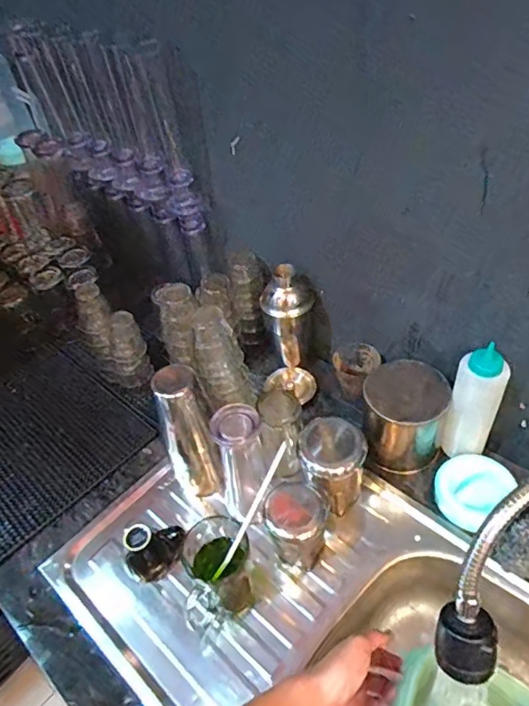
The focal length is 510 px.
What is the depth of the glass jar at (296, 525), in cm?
64.6
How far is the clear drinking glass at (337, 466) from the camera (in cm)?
68.3
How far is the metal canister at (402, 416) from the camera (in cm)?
73.3
